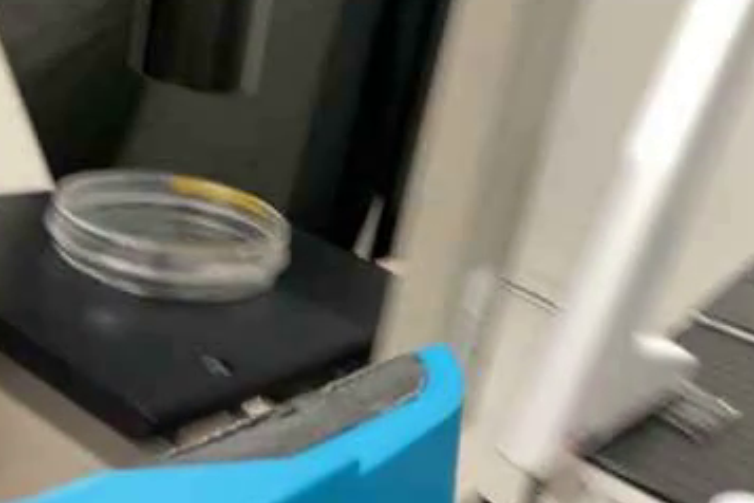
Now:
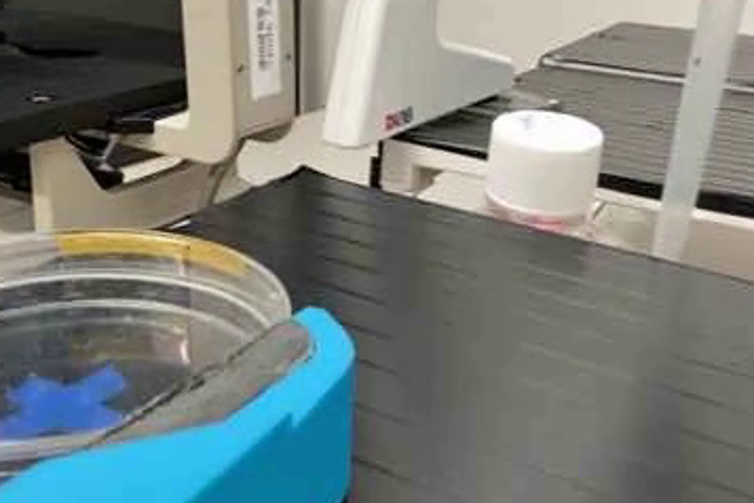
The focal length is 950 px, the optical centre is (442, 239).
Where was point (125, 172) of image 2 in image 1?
hidden
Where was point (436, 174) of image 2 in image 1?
out of view
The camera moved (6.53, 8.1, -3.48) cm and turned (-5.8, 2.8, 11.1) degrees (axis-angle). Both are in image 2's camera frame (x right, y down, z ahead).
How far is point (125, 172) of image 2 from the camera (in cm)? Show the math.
Match in image 1: hidden, so can't triangulate
Depth ≈ 39.0 cm
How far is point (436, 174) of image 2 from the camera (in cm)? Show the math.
Match in image 1: out of view, so can't triangulate
Depth ≈ 41.7 cm
